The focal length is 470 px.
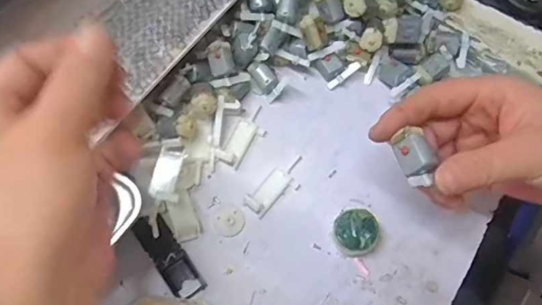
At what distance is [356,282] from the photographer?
0.34 m

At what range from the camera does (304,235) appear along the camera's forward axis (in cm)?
35.5

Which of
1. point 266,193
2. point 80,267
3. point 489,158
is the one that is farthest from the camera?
point 266,193

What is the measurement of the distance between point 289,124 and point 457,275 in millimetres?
173

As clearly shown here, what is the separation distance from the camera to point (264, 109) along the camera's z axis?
38.6 cm

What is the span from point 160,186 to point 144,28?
11.8 centimetres

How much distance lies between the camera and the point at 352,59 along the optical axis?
39.4cm

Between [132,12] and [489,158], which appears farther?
[132,12]

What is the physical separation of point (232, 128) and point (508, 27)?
0.25 metres

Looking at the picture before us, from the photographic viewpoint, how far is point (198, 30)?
35.5 centimetres

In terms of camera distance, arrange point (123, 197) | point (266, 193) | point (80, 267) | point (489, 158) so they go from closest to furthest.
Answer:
1. point (80, 267)
2. point (489, 158)
3. point (123, 197)
4. point (266, 193)

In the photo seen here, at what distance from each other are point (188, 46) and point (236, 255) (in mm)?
161

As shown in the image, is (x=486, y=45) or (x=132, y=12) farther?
(x=486, y=45)

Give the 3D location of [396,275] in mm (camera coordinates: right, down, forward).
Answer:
(93, 91, 344)

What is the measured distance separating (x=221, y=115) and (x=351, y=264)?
0.15 meters

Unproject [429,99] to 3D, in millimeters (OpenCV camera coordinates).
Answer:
(92, -31, 269)

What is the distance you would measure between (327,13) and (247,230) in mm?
187

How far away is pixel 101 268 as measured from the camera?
0.19 m

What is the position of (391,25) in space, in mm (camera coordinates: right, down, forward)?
(96, -102, 374)

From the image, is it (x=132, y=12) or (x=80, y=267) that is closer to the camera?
(x=80, y=267)

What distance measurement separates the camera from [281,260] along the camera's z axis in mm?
349

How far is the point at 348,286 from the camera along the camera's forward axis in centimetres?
34.2

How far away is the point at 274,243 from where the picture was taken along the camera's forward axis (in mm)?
353
